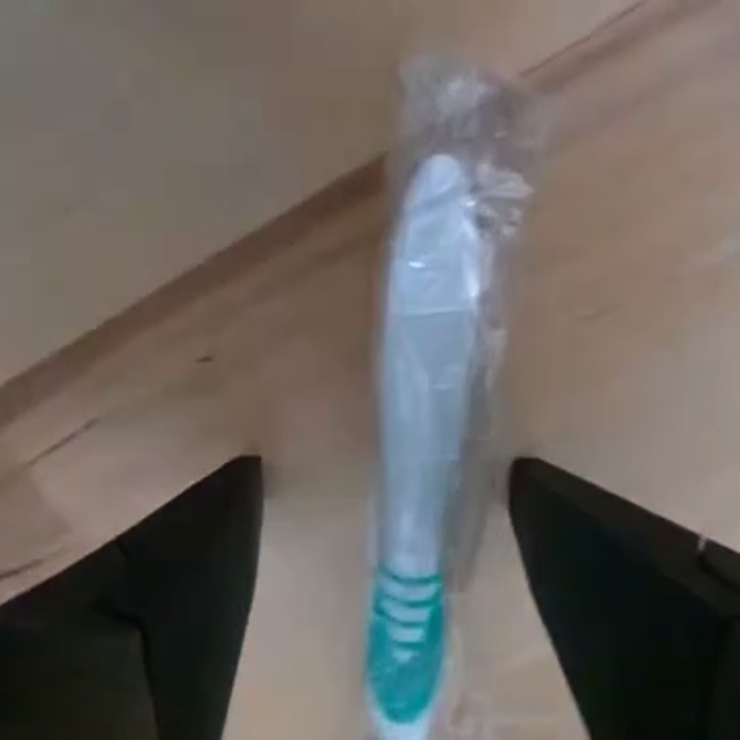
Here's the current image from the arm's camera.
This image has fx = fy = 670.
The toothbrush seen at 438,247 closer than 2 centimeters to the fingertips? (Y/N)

N

